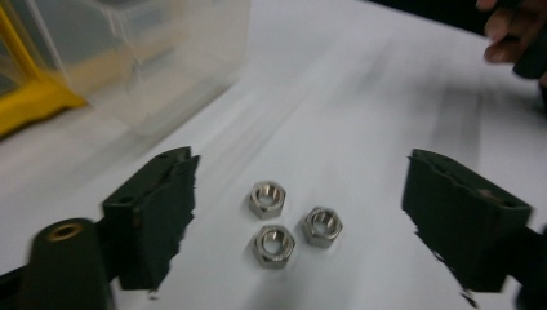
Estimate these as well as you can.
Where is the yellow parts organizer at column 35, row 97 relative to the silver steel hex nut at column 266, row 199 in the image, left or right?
Left
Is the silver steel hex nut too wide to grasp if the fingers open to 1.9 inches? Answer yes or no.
No
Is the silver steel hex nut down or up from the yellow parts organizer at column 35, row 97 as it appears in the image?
Down
